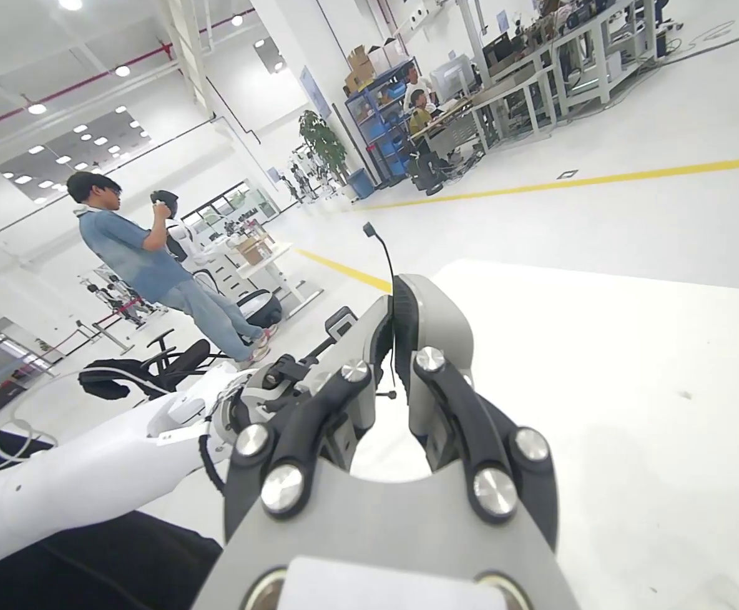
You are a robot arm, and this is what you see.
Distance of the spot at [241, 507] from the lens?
6.5 cm, roughly.

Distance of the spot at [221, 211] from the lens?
592.5 cm, roughly.

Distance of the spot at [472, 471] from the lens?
6.1 cm, roughly.

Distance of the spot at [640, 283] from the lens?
39.7 cm, roughly.

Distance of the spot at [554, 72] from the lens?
273.5 cm, roughly.

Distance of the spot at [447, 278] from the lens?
70.3 cm, roughly.

